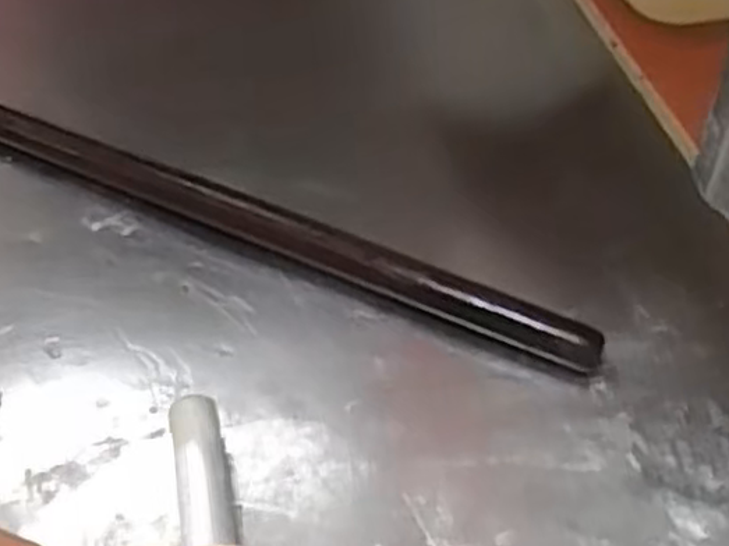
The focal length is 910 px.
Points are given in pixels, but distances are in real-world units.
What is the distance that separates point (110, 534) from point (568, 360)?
1.036 ft

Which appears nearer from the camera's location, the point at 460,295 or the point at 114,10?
the point at 460,295

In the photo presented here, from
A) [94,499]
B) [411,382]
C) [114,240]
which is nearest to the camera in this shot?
[94,499]

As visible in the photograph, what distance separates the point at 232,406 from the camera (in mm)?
607

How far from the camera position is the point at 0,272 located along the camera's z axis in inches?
26.79

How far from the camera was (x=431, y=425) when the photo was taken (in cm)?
59.8

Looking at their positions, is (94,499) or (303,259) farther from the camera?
(303,259)

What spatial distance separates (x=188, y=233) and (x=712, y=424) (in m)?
0.403

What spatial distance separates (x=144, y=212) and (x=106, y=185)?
0.044 meters

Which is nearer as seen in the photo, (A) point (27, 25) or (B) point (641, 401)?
(B) point (641, 401)

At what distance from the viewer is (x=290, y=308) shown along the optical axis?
0.663 meters

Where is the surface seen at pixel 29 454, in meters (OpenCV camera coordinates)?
(-0.211, 0.115, 0.577)

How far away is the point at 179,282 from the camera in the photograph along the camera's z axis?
2.221ft

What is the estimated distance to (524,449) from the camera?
58.7cm

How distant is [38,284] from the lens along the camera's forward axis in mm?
673

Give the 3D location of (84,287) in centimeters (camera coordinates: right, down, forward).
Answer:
(-20.7, 1.1, 67.3)

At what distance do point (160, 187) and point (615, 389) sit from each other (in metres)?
0.380

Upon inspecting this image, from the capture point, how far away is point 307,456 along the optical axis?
1.925 ft

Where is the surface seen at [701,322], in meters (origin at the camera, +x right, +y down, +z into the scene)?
(0.239, 0.035, 0.650)

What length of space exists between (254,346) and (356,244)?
0.347 feet

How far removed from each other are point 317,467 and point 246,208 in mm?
220

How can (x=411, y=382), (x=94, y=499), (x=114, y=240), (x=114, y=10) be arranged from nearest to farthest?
(x=94, y=499), (x=411, y=382), (x=114, y=240), (x=114, y=10)

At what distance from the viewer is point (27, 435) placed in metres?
0.587
